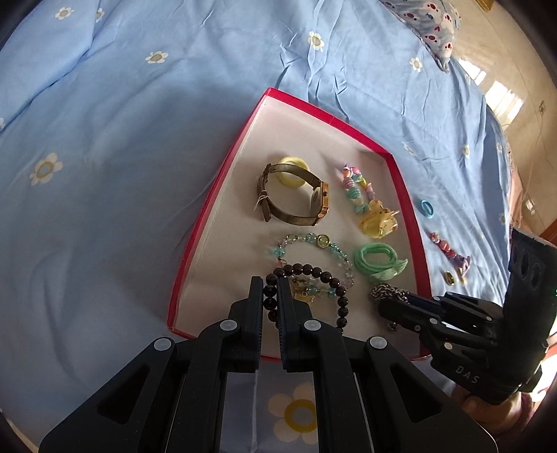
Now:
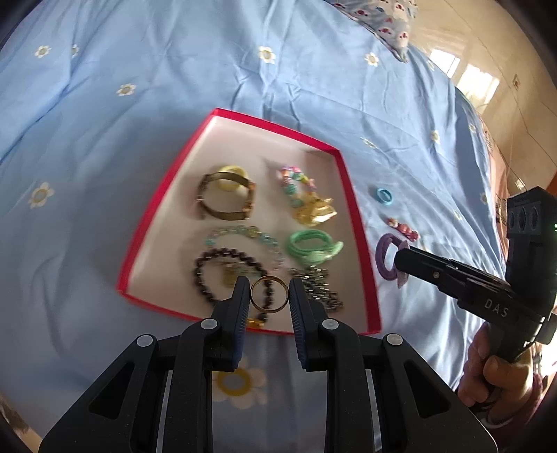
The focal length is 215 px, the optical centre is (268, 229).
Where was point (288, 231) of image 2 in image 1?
[354, 243]
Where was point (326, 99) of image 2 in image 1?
[370, 97]
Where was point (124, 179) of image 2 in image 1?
[157, 157]
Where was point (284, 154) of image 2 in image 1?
[339, 151]
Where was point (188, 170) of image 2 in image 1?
[241, 156]
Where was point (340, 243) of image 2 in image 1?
[406, 260]
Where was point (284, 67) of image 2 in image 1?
[332, 57]
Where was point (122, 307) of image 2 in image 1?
[161, 334]
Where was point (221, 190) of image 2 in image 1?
[285, 185]
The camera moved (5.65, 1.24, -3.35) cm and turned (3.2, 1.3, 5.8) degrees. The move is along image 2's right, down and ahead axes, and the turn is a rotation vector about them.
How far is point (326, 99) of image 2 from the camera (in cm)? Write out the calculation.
Same point in image 1: (370, 97)
Lens distortion: too large to triangulate
Depth by eye ≈ 45.3 cm
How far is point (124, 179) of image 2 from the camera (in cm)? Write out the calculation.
Same point in image 1: (157, 157)
Lens distortion: too large to triangulate
Depth by eye ≈ 21.1 cm
